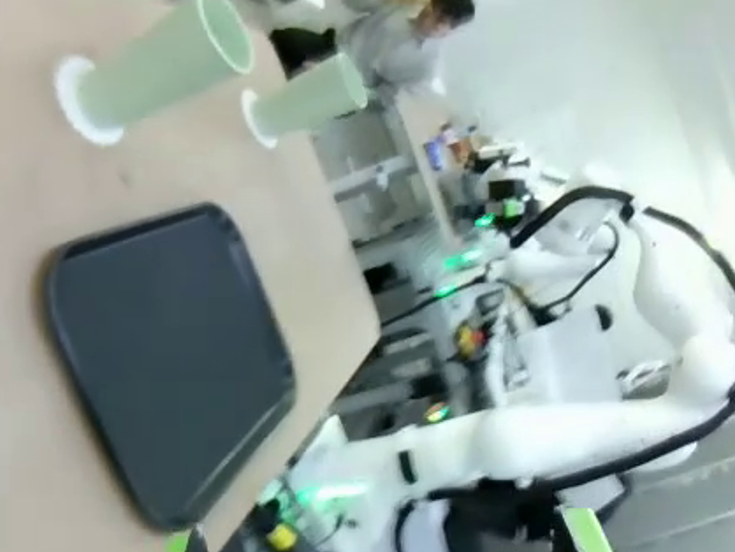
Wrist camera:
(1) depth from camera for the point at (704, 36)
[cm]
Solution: 377.0 cm
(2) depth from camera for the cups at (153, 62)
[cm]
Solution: 52.0 cm
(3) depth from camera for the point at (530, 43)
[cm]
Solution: 470.8 cm
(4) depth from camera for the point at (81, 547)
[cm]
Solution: 40.3 cm
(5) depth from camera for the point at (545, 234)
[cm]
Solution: 107.4 cm
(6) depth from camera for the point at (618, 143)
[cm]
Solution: 470.9 cm
